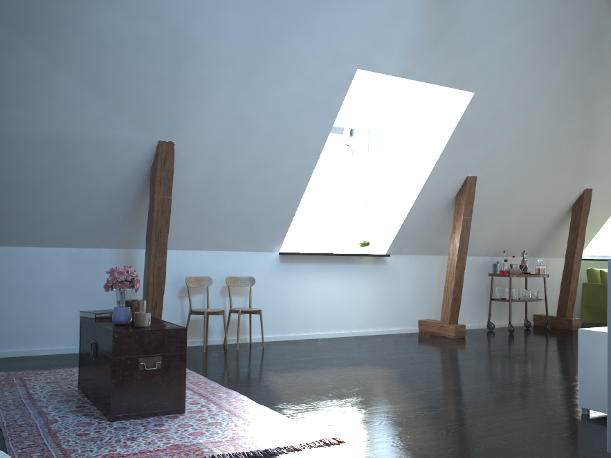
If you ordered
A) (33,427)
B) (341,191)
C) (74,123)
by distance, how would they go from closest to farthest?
(33,427) → (74,123) → (341,191)

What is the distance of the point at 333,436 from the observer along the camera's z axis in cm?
311

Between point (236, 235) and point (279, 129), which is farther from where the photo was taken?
point (236, 235)

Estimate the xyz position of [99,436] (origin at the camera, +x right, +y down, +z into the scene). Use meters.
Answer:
(-1.02, 1.03, 3.02)

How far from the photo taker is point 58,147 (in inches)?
191

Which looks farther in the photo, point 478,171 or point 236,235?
point 478,171

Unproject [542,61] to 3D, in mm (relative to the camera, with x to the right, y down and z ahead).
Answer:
(2401, -1702, 6291)

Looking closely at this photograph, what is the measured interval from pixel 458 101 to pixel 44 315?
14.9 ft

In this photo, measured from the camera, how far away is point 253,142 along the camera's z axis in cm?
555

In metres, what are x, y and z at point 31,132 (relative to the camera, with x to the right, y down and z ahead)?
(-2.10, -0.74, 4.69)

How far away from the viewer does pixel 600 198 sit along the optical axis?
8.37 meters

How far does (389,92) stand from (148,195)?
2.62 meters

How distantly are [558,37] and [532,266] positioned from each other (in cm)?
355

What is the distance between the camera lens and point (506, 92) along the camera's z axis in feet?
20.9

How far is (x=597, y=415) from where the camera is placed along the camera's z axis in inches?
144

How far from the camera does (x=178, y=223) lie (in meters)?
5.82

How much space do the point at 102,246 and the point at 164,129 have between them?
4.37ft

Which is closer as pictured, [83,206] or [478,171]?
[83,206]

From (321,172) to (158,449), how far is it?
2084 centimetres

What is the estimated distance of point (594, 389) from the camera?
3628mm

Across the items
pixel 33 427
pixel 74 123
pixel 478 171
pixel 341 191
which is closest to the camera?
pixel 33 427

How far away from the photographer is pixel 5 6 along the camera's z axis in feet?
13.3

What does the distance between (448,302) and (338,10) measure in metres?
3.68
